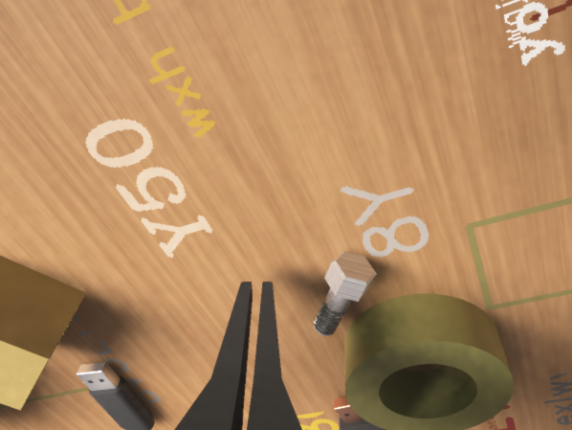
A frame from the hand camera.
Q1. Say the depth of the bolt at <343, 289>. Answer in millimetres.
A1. 140 millimetres.

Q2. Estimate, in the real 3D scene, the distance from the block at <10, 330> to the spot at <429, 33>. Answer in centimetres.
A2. 14.6 centimetres.

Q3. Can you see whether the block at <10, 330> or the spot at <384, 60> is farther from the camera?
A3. The block at <10, 330>.

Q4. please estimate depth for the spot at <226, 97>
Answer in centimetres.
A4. 11.9 centimetres.

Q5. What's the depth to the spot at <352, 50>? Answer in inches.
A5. 4.3 inches.

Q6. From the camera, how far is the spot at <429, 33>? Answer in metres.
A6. 0.105 metres.

